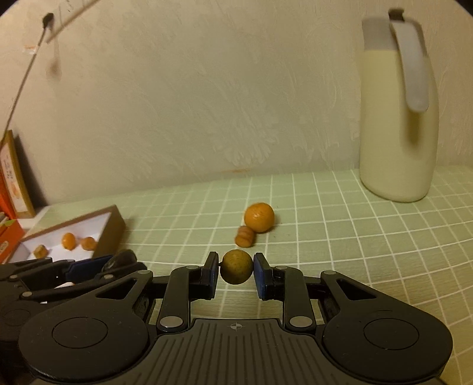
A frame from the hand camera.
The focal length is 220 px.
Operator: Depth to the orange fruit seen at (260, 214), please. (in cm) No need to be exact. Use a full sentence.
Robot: Along the camera's viewing axis, the orange fruit seen at (260, 214) is 27 cm out.
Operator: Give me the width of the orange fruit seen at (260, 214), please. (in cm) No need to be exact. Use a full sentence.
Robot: The width across the orange fruit seen at (260, 214) works out to 4 cm.
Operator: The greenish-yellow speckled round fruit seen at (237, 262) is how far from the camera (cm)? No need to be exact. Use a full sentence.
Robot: The range from the camera to the greenish-yellow speckled round fruit seen at (237, 262) is 12 cm.
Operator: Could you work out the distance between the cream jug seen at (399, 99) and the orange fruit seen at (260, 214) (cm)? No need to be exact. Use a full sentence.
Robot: A string stretched from the cream jug seen at (399, 99) to the orange fruit seen at (260, 214) would measure 23 cm.
